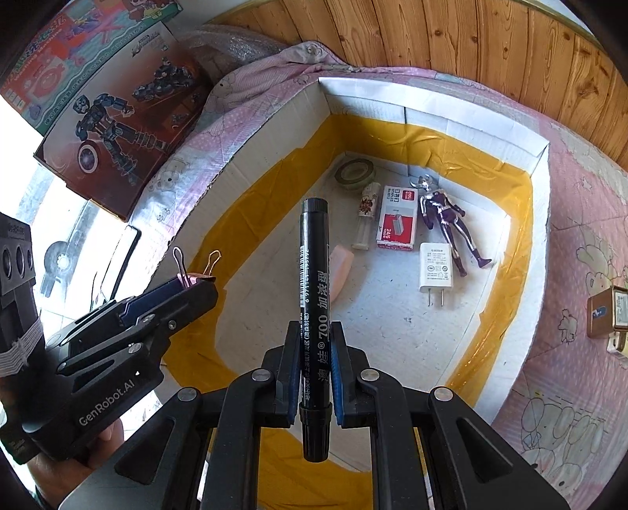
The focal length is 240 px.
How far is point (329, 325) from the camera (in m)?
0.116
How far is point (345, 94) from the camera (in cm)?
19.0
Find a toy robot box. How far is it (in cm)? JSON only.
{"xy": [132, 114], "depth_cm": 35.7}
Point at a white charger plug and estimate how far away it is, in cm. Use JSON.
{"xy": [435, 273], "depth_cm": 19.1}
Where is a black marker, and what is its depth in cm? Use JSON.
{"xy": [314, 408], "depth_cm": 9.8}
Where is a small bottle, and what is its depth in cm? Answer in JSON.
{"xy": [367, 209], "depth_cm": 24.6}
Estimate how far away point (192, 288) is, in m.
0.128
